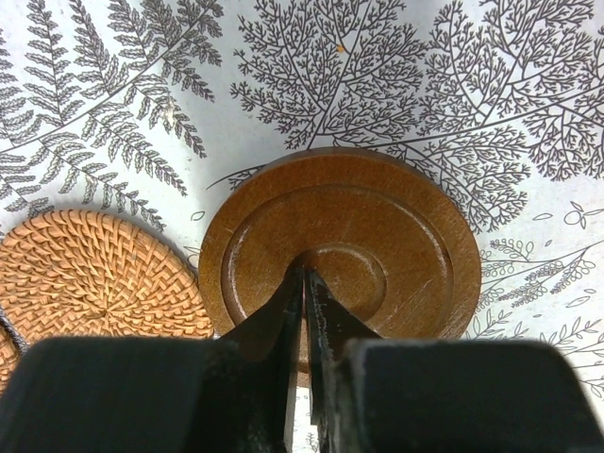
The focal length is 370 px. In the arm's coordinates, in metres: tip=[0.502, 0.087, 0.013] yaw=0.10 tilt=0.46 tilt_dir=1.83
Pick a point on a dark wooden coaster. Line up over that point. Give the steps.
Dark wooden coaster: at (391, 244)
Spot straight below the gripper: (304, 270)
Offset right in the picture ≈ 0.033 m
Offset up in the picture ≈ 0.018 m
Picture right, in the arm's axes = (cos(yaw), sin(yaw)) = (cos(0.10), sin(0.10)) = (0.995, 0.100)
Picture up, in the arm's axes = (-sin(yaw), cos(yaw)) = (-0.100, 0.995)
Move = offset right * picture right + offset up * picture up = 0.033 * (0.995, 0.100) + 0.018 * (-0.100, 0.995) = (0.031, 0.021) m
Target = tip + move = (0.502, 0.087) + (0.031, 0.021) = (0.533, 0.108) m
Length of the move = sqrt(0.031^2 + 0.021^2) = 0.037 m
Lined up before the move (within 0.02 m)? 0.037 >= 0.02, so no
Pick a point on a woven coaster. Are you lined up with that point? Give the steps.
Woven coaster: at (82, 273)
Spot straight below the gripper: (304, 270)
Offset right in the picture ≈ -0.095 m
Offset up in the picture ≈ -0.001 m
Picture right, in the arm's axes = (cos(yaw), sin(yaw)) = (cos(0.10), sin(0.10)) = (0.995, 0.100)
Picture up, in the arm's axes = (-sin(yaw), cos(yaw)) = (-0.100, 0.995)
Move = offset right * picture right + offset up * picture up = -0.095 * (0.995, 0.100) + (-0.001) * (-0.100, 0.995) = (-0.094, -0.010) m
Target = tip + move = (0.502, 0.087) + (-0.094, -0.010) = (0.408, 0.077) m
Length of the move = sqrt((-0.094)^2 + (-0.010)^2) = 0.095 m
Lined up (within 0.02 m)? 0.095 >= 0.02, so no
